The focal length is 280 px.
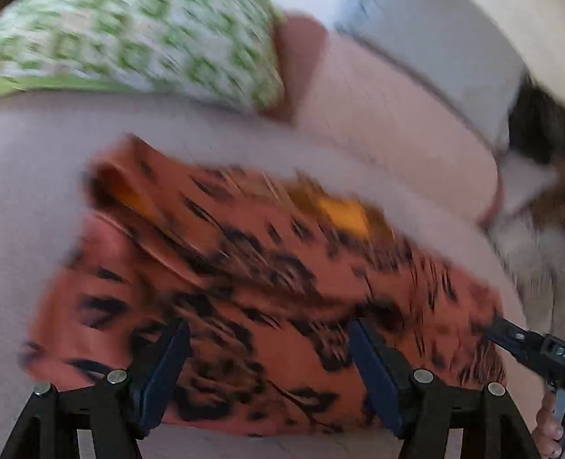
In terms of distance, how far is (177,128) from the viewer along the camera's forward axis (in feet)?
1.068

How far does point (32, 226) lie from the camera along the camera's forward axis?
0.512ft

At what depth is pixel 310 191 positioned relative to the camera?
1.076ft

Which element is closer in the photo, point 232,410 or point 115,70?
point 232,410

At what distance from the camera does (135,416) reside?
54 millimetres

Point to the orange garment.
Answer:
[251, 282]

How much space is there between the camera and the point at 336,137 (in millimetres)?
540

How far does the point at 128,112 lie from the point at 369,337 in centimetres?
37.8

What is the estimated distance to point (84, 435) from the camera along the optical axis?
0.094 m

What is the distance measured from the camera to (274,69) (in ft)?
1.355

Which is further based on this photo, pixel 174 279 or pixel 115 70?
pixel 115 70

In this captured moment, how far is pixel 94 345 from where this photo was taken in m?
0.113

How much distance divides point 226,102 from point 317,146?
185 millimetres

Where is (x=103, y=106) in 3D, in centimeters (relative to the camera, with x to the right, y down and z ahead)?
(-24.1, -17.5, 29.3)

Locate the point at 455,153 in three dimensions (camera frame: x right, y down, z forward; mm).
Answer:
(463, -209, 611)

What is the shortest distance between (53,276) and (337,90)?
541mm

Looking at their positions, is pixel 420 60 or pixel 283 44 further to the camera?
pixel 420 60

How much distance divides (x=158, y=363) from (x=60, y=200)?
0.672 feet
